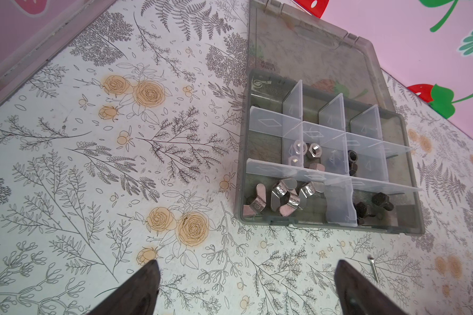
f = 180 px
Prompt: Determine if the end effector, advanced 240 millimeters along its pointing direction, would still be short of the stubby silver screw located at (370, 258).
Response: no

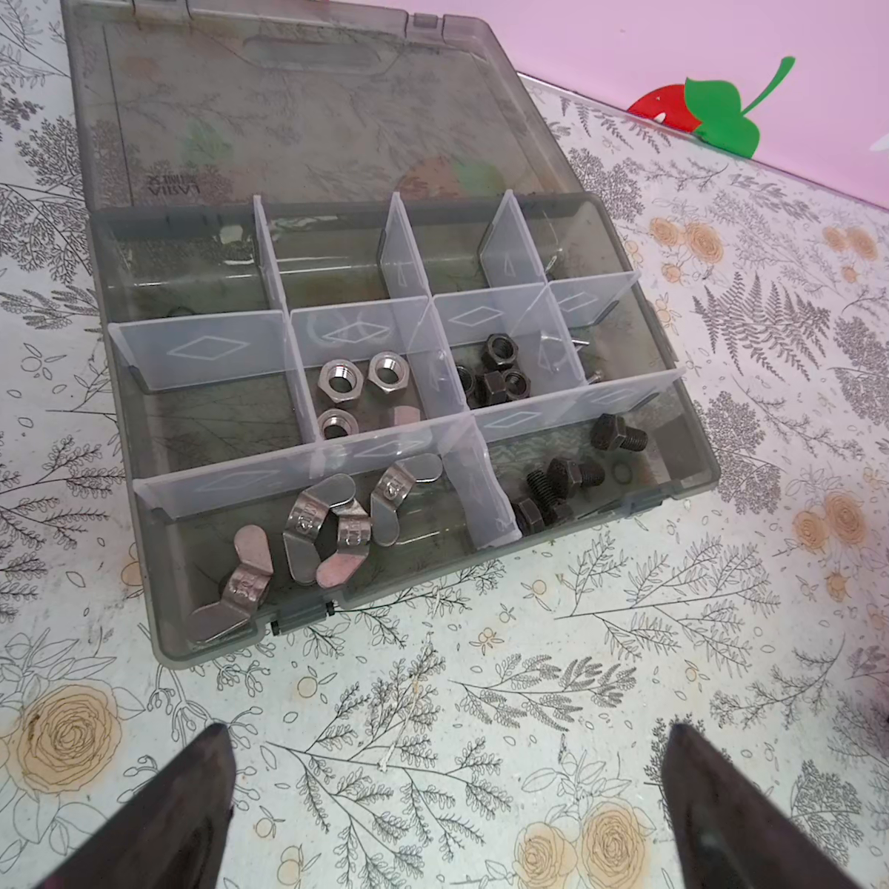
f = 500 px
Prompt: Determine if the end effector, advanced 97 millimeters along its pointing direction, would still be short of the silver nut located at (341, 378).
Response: yes

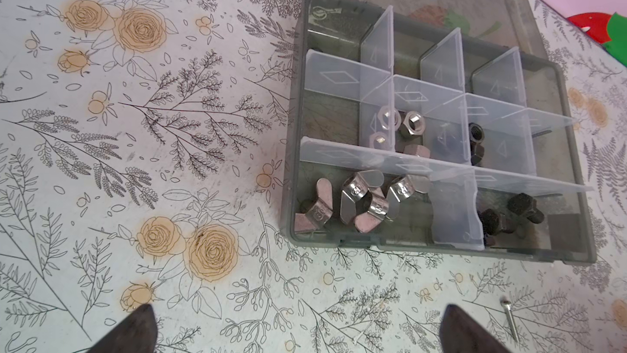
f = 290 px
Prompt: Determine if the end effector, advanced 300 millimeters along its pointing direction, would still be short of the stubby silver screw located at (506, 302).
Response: no

